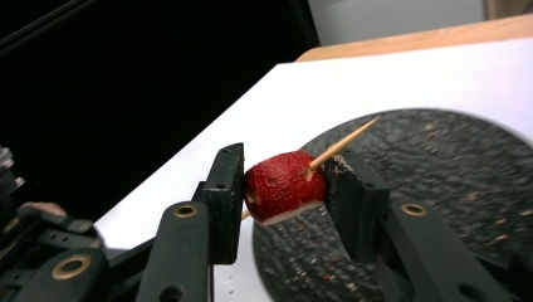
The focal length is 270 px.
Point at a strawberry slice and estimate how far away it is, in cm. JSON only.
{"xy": [285, 188], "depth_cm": 8.9}
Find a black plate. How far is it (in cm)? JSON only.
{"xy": [451, 162], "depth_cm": 20.5}
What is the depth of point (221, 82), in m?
0.995
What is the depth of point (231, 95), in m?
1.024
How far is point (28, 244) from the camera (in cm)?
18.2
